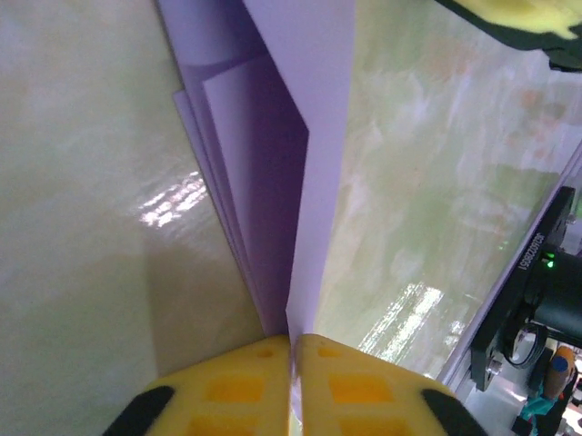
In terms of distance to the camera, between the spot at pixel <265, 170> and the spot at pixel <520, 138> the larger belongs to the spot at pixel <520, 138>.
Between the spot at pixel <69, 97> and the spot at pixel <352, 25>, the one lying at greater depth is the spot at pixel <352, 25>.
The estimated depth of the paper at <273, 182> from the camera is seventy-two millimetres.
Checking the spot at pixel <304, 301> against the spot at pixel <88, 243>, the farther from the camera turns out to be the spot at pixel <304, 301>.
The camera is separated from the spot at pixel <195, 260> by sixty-seven millimetres.
